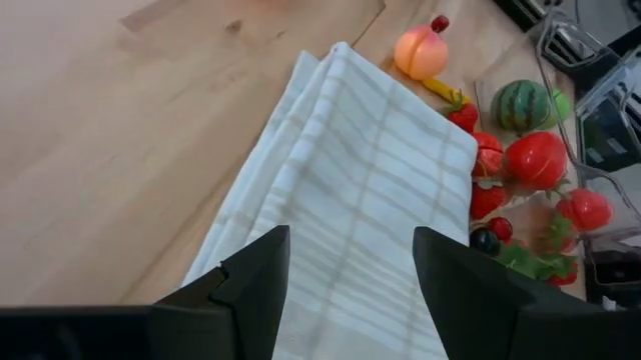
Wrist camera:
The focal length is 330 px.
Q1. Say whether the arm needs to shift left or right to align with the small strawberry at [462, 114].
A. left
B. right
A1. B.

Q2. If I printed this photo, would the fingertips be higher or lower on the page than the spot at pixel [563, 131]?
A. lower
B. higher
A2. A.

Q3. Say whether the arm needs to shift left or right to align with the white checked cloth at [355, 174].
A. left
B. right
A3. B.

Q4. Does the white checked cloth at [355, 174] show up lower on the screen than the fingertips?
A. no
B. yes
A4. A.

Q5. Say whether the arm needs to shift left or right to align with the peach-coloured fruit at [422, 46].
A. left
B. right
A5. B.

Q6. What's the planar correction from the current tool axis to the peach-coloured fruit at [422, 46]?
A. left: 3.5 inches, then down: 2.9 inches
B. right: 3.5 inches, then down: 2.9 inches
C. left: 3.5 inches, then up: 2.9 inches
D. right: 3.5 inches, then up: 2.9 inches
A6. D.

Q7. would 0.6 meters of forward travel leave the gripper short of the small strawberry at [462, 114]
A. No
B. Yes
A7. A.

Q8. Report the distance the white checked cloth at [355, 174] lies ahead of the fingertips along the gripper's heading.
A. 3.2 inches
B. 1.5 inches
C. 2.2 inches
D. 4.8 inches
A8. D.

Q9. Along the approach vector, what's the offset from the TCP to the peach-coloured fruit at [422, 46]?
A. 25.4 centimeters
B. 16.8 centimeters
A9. A.

